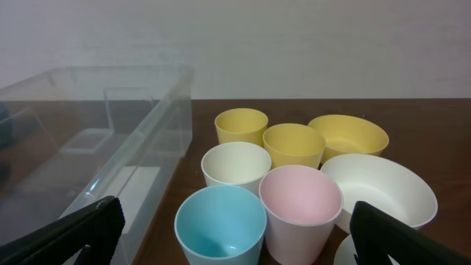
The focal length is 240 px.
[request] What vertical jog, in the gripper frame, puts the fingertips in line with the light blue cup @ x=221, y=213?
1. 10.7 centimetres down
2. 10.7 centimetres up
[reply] 1
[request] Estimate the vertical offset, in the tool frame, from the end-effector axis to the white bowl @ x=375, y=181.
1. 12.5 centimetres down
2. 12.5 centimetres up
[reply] 1
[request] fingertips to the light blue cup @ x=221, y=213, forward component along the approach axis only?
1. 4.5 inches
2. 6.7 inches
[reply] 1
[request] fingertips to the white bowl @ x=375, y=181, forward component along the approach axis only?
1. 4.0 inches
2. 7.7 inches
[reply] 2
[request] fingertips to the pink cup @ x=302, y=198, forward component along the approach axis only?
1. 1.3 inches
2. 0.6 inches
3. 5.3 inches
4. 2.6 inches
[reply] 3
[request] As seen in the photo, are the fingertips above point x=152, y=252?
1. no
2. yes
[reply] 2
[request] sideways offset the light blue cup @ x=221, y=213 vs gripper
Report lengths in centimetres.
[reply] 1.2 centimetres left
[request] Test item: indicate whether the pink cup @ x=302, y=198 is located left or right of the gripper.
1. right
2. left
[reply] 1
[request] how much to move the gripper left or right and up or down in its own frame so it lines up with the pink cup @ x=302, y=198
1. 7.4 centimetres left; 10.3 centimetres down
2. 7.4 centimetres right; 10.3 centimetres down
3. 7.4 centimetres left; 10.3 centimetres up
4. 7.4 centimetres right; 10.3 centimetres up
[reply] 2
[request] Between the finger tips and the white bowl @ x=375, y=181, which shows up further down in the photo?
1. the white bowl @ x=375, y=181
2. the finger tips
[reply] 2
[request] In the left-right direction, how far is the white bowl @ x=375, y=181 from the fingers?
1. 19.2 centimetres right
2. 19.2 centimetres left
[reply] 1
